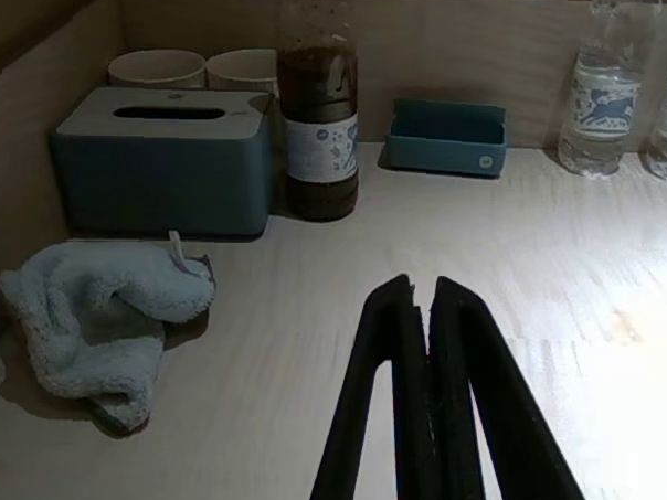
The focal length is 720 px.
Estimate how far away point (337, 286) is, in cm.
54.3
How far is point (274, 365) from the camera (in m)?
0.470
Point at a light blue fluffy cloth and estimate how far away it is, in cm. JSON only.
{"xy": [97, 290], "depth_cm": 44.0}
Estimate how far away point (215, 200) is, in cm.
56.5
